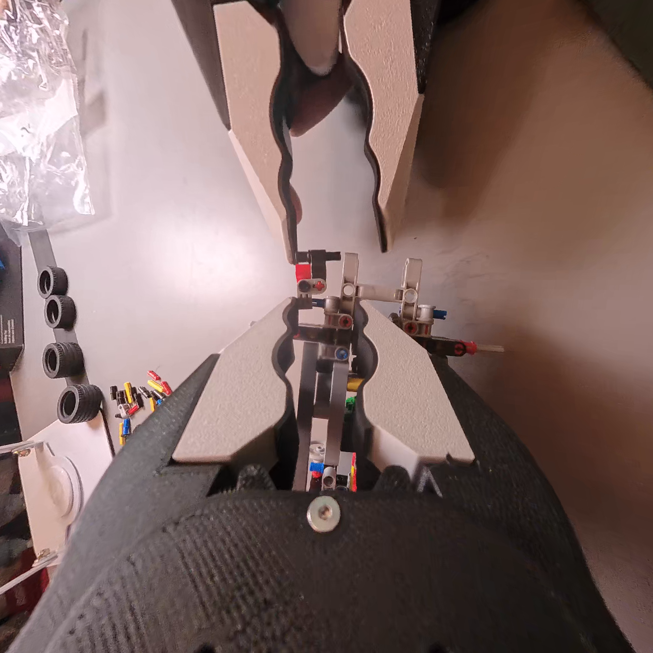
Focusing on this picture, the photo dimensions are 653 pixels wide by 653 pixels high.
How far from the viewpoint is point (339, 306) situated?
0.142m

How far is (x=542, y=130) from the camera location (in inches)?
6.15

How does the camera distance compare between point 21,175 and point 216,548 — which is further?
point 21,175

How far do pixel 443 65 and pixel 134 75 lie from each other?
33.4cm

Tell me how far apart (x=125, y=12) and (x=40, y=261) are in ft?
1.065

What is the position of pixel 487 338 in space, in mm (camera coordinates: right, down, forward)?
(98, 7, 167)

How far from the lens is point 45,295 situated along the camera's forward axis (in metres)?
0.353

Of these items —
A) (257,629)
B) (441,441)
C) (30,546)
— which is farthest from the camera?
(30,546)

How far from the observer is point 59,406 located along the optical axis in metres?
0.315

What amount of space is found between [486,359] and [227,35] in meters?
0.201

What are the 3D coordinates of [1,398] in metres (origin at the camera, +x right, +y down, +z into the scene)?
(-1.604, 0.354, 1.353)

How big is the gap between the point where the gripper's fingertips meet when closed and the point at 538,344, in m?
0.124

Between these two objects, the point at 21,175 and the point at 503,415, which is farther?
the point at 21,175

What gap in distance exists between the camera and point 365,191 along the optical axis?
7.81 inches

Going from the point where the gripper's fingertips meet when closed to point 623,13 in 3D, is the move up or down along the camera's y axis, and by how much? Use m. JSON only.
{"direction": "up", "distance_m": 0.142}

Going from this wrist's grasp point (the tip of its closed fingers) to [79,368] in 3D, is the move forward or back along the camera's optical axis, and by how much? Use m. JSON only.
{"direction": "forward", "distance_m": 0.187}

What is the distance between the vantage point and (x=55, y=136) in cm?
32.8

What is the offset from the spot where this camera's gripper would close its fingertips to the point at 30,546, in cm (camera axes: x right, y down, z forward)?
(-154.8, 116.3, 127.8)

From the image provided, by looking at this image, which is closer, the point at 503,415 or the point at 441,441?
the point at 441,441

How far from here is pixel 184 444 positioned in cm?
6.6

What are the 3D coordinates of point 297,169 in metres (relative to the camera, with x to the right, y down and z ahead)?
(-0.024, -0.127, 0.221)

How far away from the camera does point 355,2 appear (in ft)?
0.336

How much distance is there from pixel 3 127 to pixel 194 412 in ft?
1.745

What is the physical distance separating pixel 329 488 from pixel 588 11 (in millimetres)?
290

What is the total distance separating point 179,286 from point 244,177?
123 millimetres

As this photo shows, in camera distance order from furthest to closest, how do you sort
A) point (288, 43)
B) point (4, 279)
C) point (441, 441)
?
point (4, 279) > point (288, 43) > point (441, 441)

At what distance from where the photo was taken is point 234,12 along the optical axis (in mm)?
107
